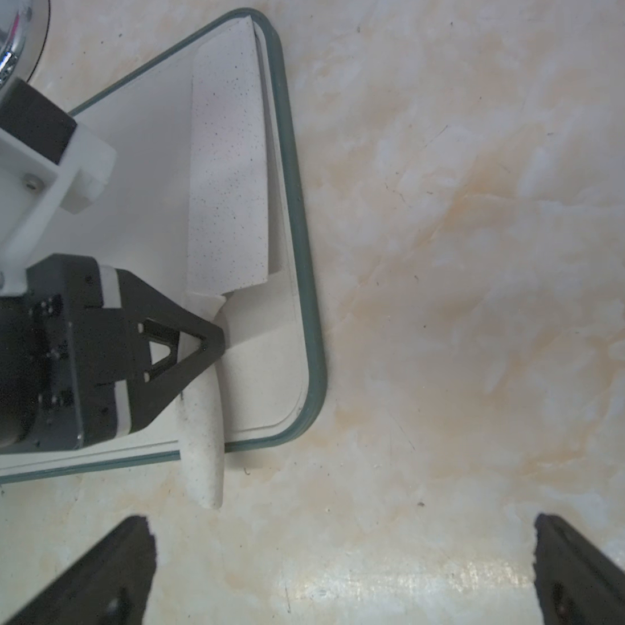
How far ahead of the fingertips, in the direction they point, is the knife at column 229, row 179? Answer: around 0.196 m
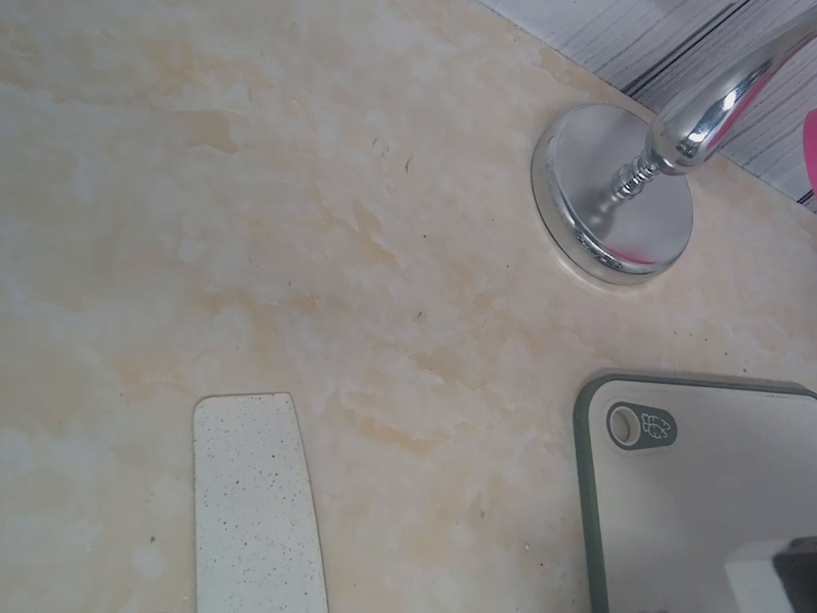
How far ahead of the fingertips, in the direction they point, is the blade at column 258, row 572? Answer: around 0.107 m
